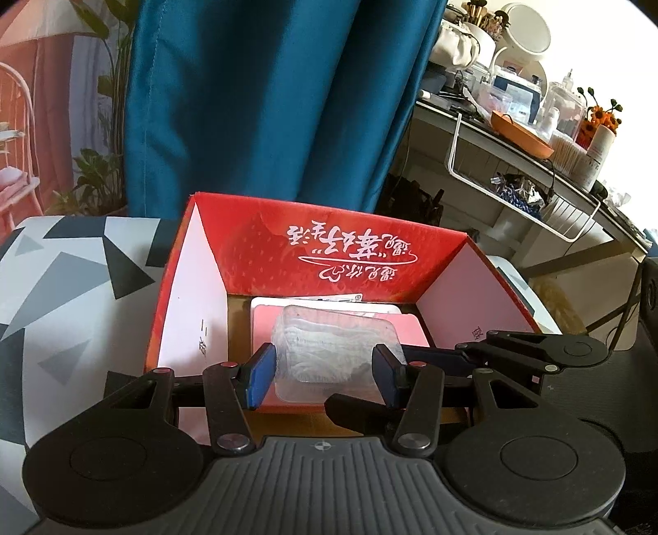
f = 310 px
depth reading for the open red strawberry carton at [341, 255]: 316 millimetres
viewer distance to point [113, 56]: 500 millimetres
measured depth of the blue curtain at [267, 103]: 306 millimetres
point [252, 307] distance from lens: 308 millimetres
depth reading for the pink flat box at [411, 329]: 321 millimetres
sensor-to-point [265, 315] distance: 288 millimetres
